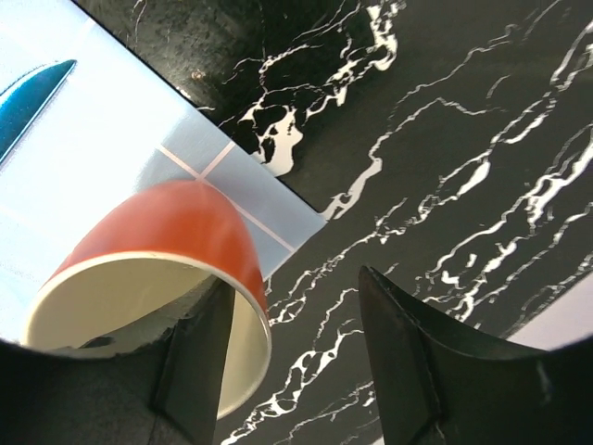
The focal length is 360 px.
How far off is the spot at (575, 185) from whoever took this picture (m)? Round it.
It's 0.25 metres away.

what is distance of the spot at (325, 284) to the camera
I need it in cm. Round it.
It's 25 centimetres away.

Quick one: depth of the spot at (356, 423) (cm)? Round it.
It's 33 centimetres away.

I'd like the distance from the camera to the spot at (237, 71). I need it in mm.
184 millimetres.

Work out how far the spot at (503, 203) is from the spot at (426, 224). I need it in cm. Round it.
Roughly 6 centimetres in a straight line.

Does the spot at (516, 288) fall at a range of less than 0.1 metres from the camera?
no

